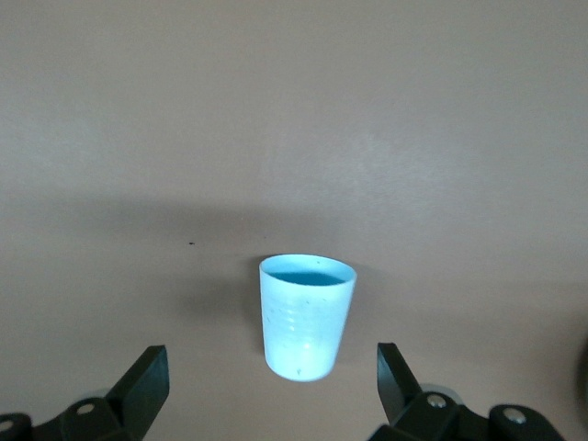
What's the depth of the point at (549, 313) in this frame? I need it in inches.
That's 12.1 in.
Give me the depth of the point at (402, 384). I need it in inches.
Depth: 4.5 in.
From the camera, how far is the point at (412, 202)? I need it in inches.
It's about 11.9 in away.
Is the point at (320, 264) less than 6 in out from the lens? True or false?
false
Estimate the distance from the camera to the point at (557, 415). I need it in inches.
Estimated at 12.4 in.
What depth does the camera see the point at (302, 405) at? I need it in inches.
About 12.4 in.
